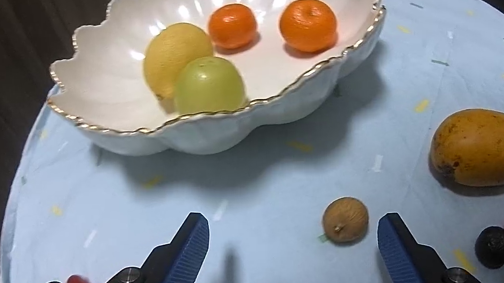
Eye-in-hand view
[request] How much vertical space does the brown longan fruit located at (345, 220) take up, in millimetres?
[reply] 17 mm
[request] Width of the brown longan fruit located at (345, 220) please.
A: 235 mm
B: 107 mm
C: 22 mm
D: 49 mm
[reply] C
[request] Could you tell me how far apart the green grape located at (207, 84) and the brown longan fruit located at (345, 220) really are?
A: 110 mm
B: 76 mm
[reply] A
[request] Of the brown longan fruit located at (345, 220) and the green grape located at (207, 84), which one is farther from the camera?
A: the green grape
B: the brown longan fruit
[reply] A
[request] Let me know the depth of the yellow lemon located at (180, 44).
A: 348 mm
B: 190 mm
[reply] B
